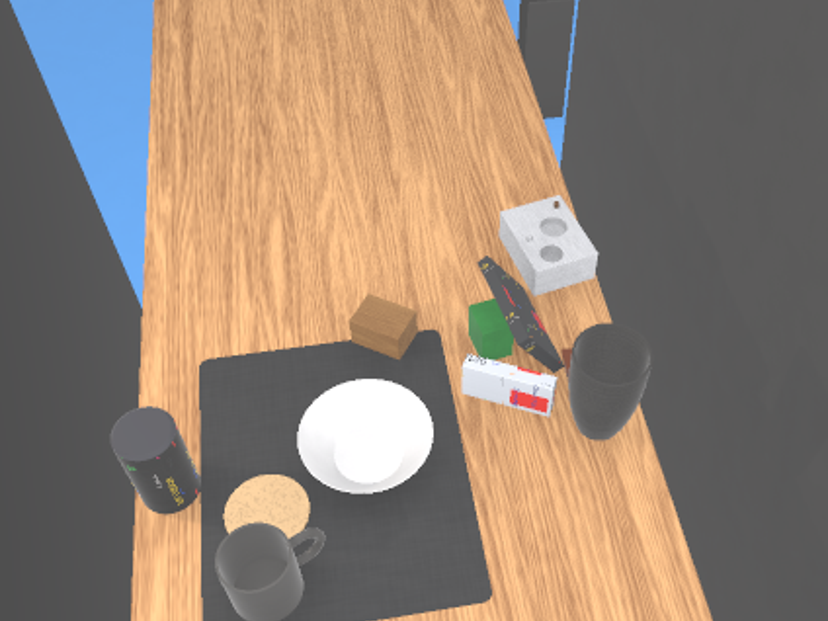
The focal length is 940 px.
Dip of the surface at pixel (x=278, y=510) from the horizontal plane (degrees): 0
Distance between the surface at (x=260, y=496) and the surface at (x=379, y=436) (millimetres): 152
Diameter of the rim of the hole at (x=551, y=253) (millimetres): 30
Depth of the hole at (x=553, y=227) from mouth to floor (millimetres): 11
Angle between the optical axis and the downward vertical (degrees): 40
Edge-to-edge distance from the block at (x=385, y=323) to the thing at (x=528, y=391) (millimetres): 89
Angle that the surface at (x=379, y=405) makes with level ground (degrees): 48
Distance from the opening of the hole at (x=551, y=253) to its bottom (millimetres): 19
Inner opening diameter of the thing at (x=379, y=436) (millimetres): 149
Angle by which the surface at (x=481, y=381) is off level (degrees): 89
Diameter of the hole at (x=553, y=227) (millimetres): 36
